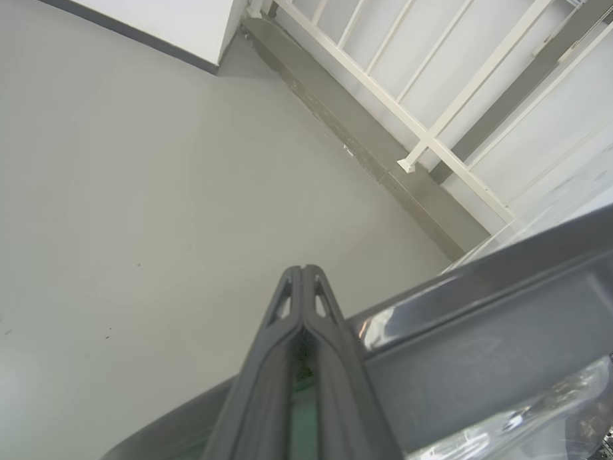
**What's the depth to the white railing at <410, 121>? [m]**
1.24 meters

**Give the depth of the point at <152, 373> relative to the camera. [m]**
0.61 meters

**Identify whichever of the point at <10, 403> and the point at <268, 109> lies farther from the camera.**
the point at <268, 109>

